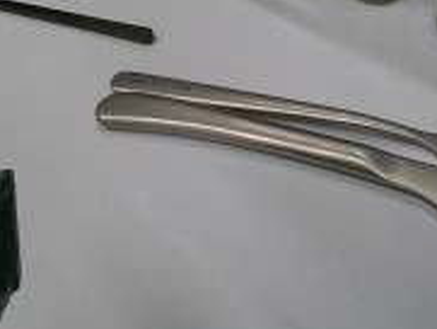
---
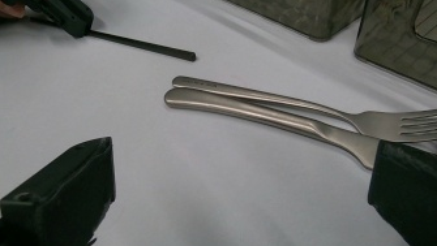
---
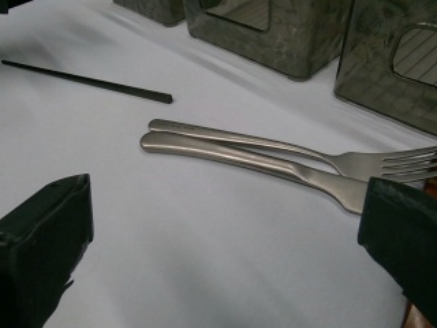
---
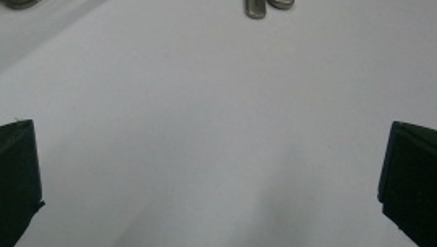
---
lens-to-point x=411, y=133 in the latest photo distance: 8.1 cm.
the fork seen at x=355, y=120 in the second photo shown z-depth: 17.3 cm.
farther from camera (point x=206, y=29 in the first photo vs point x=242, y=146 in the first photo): Point x=206, y=29 in the first photo.
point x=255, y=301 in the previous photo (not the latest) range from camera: 13.5 cm.
